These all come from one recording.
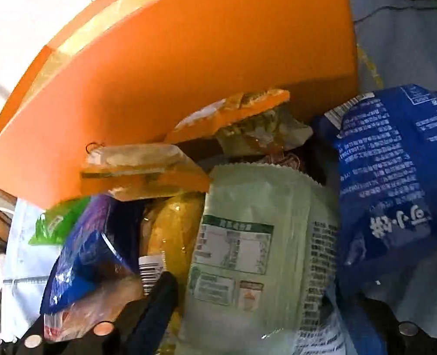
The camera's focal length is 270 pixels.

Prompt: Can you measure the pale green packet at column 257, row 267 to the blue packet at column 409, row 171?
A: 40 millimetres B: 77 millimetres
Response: B

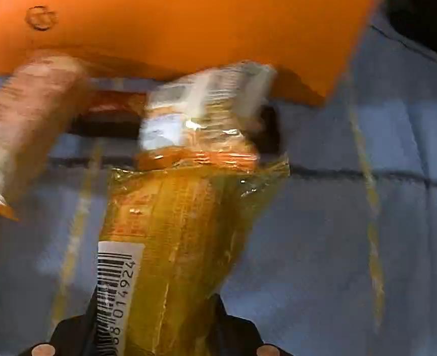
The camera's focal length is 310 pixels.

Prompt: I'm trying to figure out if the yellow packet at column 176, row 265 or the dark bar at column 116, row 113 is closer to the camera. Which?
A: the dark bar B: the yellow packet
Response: B

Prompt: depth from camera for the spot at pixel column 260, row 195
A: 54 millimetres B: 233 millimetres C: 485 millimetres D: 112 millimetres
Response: D

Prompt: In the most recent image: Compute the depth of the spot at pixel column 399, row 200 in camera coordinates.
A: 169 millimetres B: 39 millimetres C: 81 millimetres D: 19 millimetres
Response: A

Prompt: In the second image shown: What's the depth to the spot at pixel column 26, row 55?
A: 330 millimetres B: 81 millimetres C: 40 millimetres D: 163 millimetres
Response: D

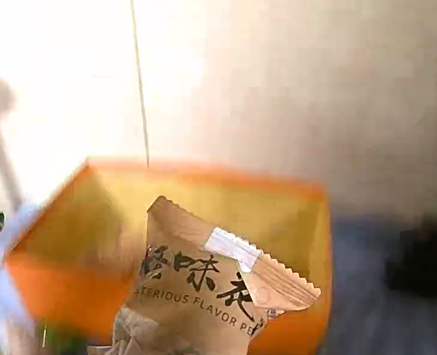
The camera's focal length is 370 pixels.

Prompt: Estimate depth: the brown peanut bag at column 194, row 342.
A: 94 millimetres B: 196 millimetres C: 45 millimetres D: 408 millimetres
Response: A

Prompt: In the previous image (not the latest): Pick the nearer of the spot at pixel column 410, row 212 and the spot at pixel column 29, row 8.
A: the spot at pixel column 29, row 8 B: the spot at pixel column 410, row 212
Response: A

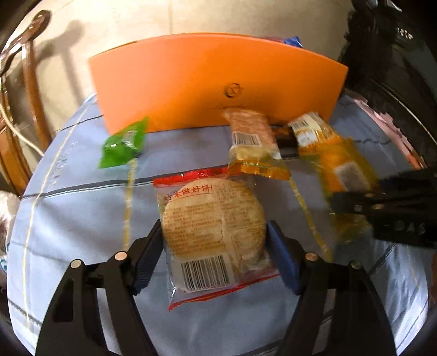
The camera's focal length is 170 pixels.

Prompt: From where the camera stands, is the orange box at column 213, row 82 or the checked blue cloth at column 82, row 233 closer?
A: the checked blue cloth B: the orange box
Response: A

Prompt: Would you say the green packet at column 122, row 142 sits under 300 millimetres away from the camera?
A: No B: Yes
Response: B

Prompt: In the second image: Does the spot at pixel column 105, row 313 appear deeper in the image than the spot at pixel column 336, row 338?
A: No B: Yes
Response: A

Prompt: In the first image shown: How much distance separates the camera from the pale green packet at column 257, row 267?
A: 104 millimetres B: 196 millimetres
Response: A

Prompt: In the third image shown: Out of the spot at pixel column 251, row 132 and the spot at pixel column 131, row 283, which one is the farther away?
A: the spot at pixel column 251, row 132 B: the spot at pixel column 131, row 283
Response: A

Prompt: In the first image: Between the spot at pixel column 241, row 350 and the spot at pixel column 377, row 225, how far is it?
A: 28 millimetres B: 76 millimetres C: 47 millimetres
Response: B

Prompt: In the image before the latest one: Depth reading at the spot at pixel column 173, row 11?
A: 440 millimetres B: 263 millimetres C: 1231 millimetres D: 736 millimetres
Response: A

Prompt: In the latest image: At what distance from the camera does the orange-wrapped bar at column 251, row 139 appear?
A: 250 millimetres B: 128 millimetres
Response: B

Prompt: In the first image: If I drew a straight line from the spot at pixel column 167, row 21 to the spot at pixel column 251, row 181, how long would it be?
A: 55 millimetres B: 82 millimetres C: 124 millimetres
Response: B

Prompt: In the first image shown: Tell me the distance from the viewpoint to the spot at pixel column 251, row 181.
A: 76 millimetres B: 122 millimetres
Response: B

